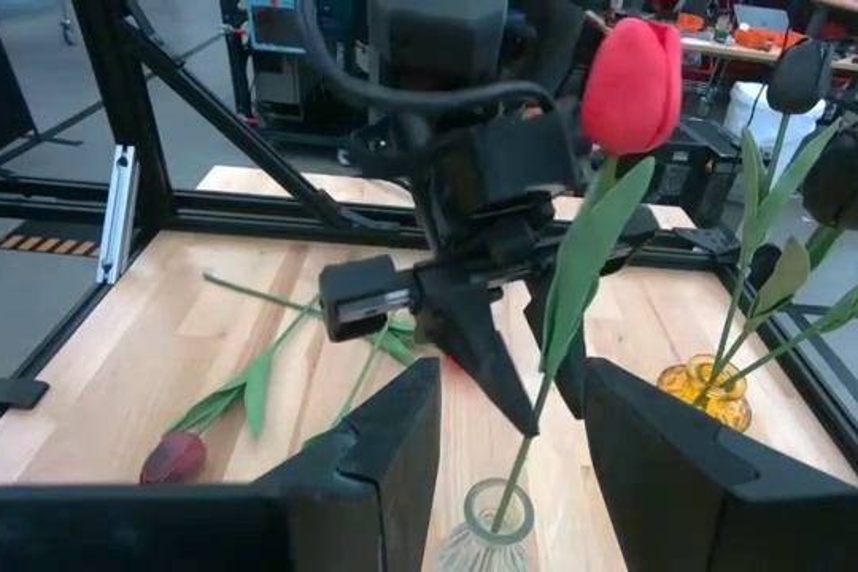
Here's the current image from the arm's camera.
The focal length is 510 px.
[request] Which side of the yellow vase at x=684, y=378, left or right from the camera's view, is farther from the maroon tulip at x=175, y=459 for a hand to reach in?
[reply] Right.
[request] After a left-right flip of the picture, where would the green stem at x=822, y=239 sit relative to the maroon tulip at x=175, y=459: left or right?
[reply] Left.
[request] Could the gripper sweep through the whole left half of the photo and hit the green stem at x=822, y=239?
[reply] No.
[request] If this photo were converted to a disparity image with closer points shown lighter, which would be darker, the maroon tulip at x=175, y=459 or the green stem at x=822, y=239?
[reply] The maroon tulip.
